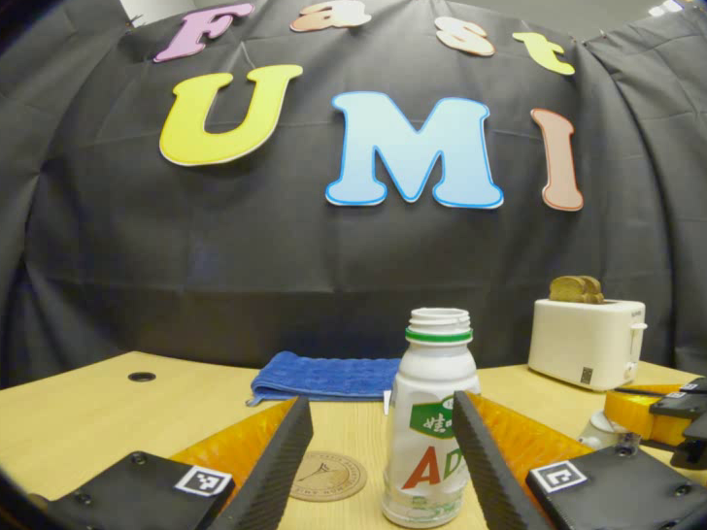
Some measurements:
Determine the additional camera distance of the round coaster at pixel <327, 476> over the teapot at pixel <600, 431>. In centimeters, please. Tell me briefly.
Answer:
Looks like 9.0 cm.
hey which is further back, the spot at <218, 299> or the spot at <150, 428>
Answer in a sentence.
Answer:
The spot at <218, 299> is farther.
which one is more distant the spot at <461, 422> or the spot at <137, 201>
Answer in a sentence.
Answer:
That would be the spot at <137, 201>.
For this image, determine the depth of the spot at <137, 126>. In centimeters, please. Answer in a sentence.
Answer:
I'd estimate 60.1 cm.
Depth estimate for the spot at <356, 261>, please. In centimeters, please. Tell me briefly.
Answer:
Roughly 58.9 cm from the viewpoint.
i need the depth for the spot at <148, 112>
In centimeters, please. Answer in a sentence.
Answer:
That's 60.4 cm.
